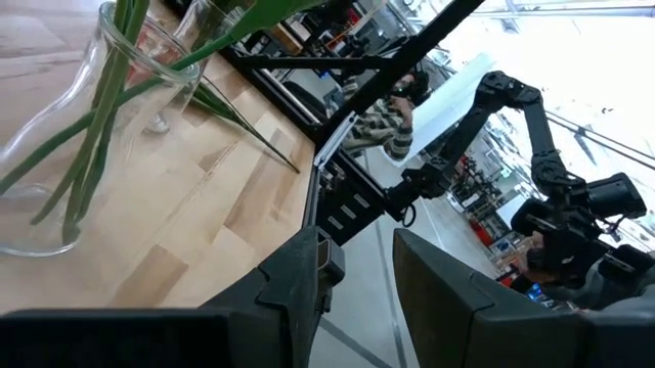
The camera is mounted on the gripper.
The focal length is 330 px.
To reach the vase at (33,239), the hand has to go left.
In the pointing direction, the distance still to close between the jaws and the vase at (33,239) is 6.9 cm.
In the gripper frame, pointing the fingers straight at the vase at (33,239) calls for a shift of 18.1 cm to the left and 3.7 cm down.
